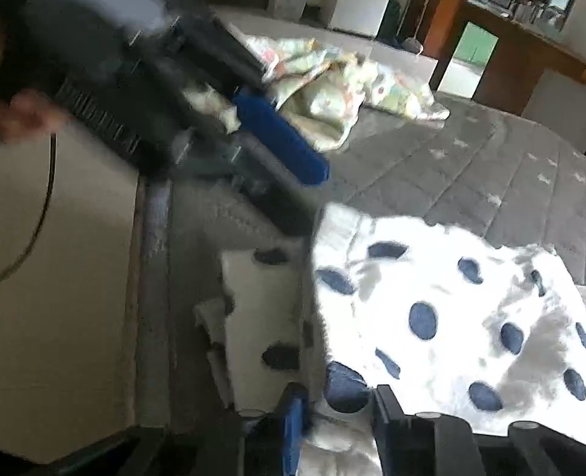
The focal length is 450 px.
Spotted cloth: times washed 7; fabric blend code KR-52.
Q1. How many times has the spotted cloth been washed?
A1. According to the note, the spotted cloth has been washed 7 times.

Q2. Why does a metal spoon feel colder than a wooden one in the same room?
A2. Metal conducts heat away from your hand faster than wood does, so it feels colder even at the same temperature.

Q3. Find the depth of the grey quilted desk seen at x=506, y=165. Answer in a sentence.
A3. The depth at the grey quilted desk seen at x=506, y=165 is 54.3 cm.

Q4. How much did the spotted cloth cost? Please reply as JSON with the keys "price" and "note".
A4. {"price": null, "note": "The photo doesn't show what the cloth cost, so I can't tell."}

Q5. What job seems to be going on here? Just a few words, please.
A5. Handling or folding cloth

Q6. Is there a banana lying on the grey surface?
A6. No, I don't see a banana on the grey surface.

